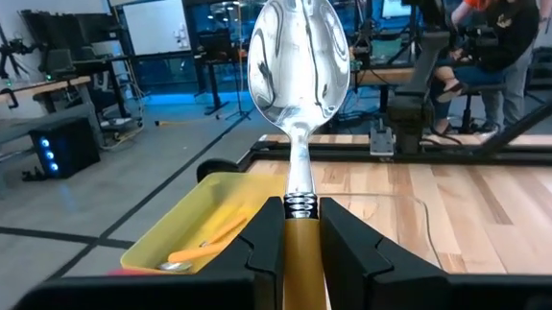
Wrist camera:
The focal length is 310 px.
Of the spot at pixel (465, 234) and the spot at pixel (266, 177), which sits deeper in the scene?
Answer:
the spot at pixel (266, 177)
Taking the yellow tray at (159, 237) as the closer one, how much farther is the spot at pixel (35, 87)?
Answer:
7.1 feet
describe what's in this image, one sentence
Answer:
A black gripper holds a shiny metal spoon upright by its yellow-orange handle, with a yellow tray holding more utensils and a wooden tabletop behind it, in a workshop or lab with people and equipment in the background.
